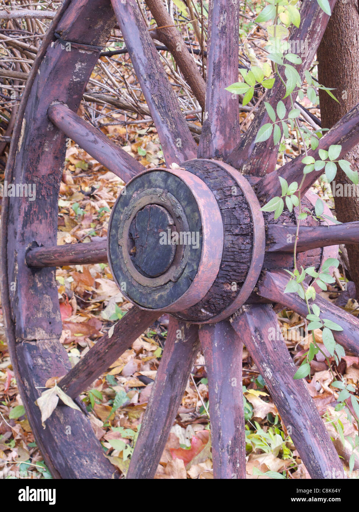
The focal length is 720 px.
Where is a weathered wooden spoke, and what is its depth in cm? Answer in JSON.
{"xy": [286, 389], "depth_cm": 102.6}
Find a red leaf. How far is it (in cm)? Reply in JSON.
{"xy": [193, 448], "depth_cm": 132.8}
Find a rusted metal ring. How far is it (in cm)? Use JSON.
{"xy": [256, 245], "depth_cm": 101.3}
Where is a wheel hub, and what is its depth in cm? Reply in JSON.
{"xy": [188, 240], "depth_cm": 99.3}
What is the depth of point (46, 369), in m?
1.344
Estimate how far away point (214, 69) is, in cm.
112.4
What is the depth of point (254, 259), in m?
1.014
